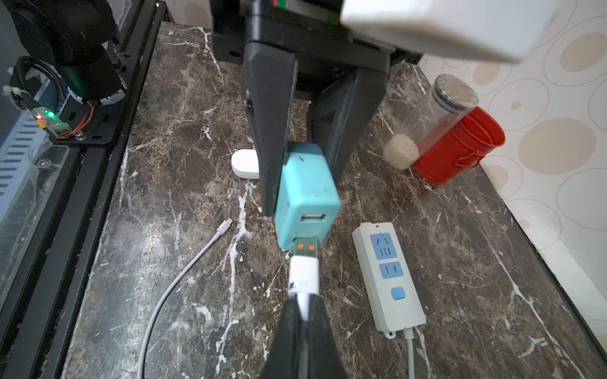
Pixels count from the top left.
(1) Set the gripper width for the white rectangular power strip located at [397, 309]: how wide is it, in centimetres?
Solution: Around 6.4 cm across.
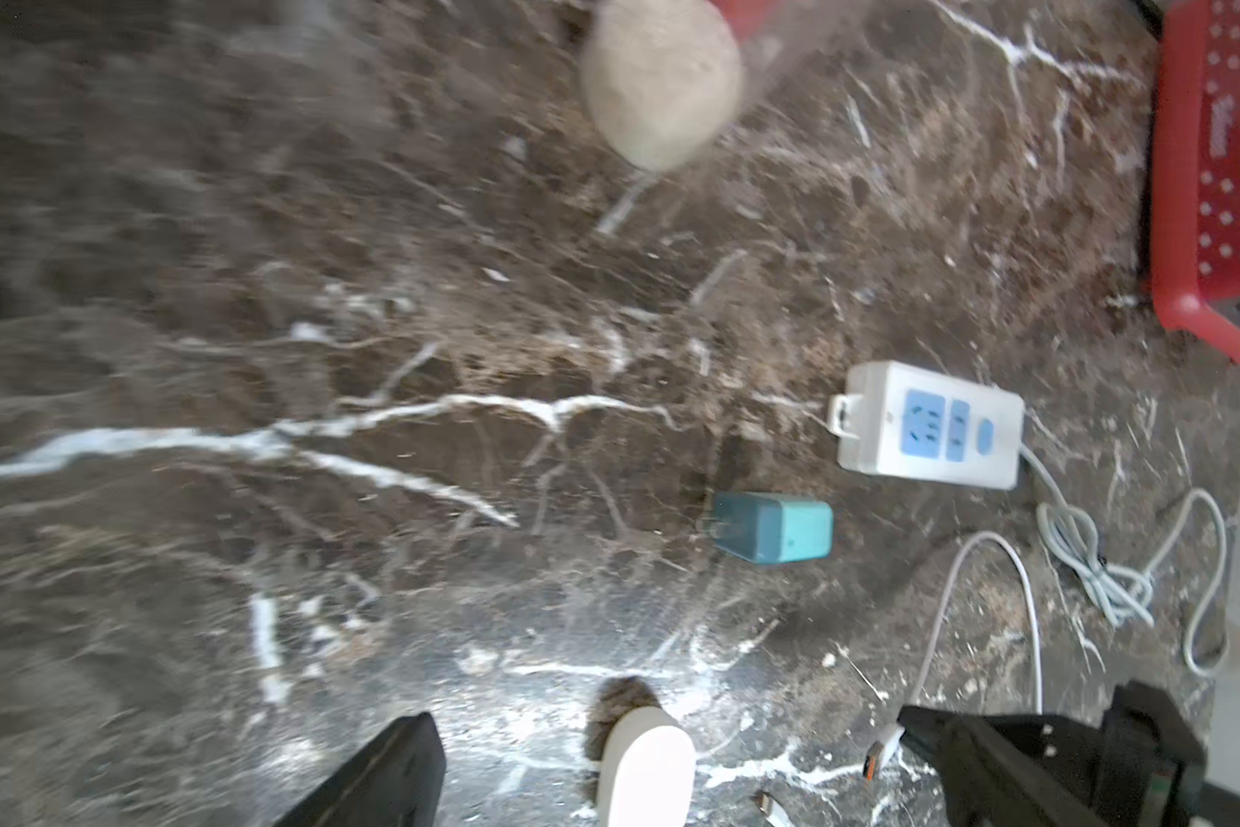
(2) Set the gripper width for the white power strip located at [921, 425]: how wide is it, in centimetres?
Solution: Around 5.8 cm across.
